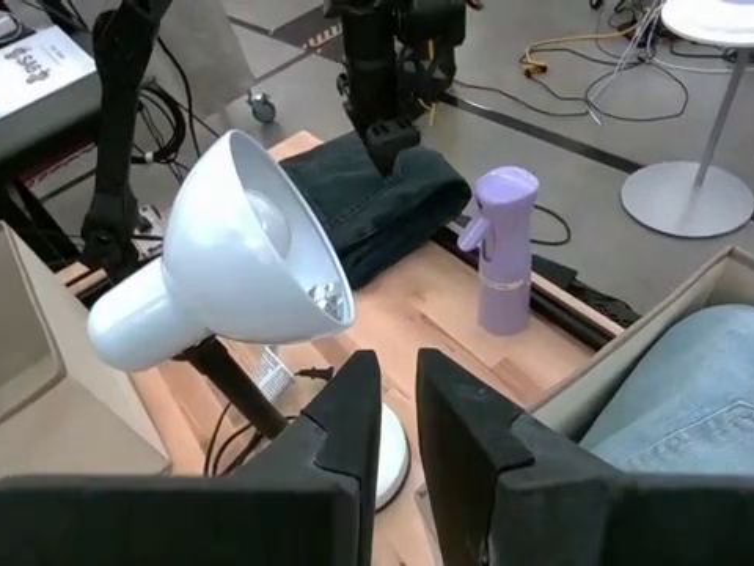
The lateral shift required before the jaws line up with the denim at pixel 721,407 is 21.0 centimeters right.
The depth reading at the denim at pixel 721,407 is 29.2 centimeters.
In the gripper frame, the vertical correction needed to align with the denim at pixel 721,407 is 11.4 centimeters down.
